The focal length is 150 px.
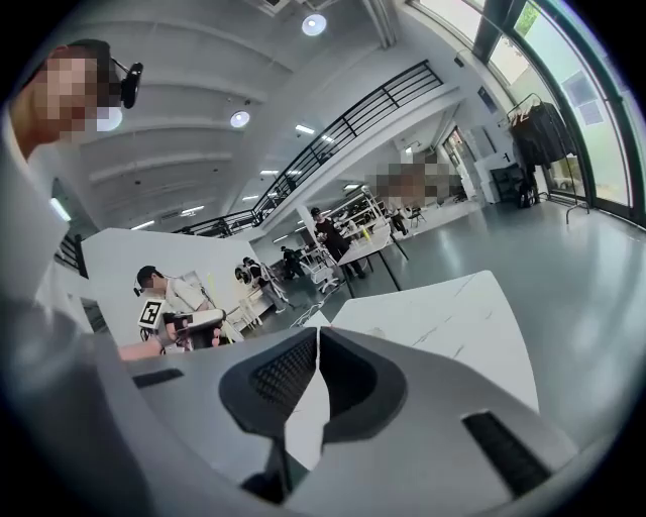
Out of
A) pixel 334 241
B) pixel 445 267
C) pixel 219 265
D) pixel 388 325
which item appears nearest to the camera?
pixel 388 325

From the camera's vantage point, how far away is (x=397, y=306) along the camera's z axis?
0.577 metres

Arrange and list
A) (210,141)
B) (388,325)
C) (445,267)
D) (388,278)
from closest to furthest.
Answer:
1. (388,325)
2. (445,267)
3. (388,278)
4. (210,141)

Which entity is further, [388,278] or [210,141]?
[210,141]

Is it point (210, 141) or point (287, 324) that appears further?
point (210, 141)

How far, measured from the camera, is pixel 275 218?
554.3cm

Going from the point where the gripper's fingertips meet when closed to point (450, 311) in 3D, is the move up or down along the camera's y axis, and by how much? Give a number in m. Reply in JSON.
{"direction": "down", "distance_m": 0.127}

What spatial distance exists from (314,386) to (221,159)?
767.0cm

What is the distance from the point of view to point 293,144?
590.6 cm

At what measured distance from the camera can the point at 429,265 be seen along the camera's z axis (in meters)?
2.030

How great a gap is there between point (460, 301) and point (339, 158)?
4.005 metres

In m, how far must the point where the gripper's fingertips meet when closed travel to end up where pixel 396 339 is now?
0.461

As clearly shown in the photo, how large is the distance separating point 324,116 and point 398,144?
230.1 centimetres

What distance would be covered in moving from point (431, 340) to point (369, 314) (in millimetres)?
306

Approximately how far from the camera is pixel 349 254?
2.008 meters

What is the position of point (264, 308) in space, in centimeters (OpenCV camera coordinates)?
(-149.9, 141.0, 375.9)

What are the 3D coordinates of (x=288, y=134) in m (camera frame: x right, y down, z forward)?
(-1.366, -4.869, 5.171)

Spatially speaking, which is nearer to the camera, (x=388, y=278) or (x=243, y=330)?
(x=388, y=278)

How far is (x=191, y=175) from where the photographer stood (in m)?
4.826

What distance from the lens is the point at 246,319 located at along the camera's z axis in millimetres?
3338

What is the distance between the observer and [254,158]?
565.3 cm

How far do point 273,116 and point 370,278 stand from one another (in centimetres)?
600.5

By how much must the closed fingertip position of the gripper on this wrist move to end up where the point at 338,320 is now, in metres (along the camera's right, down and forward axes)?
(0.089, 0.271, 0.608)

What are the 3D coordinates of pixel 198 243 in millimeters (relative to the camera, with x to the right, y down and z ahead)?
(-3002, -270, 3113)

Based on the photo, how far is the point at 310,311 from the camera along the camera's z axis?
268.4 centimetres

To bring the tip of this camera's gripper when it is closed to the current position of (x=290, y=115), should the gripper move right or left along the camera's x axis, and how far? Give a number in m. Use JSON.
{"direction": "left", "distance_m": 1.133}

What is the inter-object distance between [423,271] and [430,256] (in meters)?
0.427
